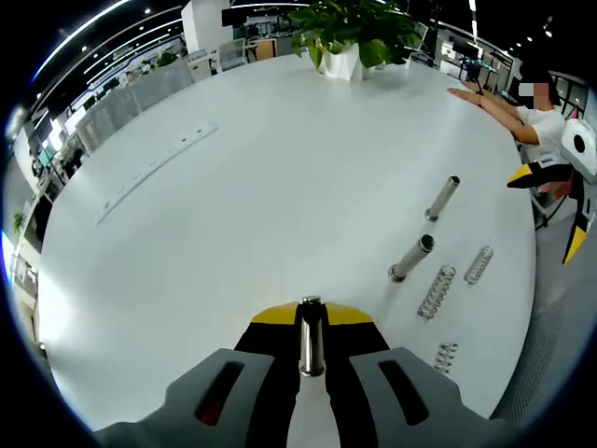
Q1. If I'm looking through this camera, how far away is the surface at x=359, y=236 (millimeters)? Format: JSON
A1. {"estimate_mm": 178}

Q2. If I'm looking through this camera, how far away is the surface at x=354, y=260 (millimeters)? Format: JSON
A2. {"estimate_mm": 164}

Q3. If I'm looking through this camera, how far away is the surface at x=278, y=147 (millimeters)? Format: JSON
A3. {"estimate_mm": 260}

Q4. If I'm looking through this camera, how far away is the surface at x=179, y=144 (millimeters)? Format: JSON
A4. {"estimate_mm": 296}

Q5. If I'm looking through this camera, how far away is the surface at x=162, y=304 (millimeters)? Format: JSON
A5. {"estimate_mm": 139}

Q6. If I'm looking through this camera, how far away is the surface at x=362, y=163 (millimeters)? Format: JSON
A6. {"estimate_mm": 237}

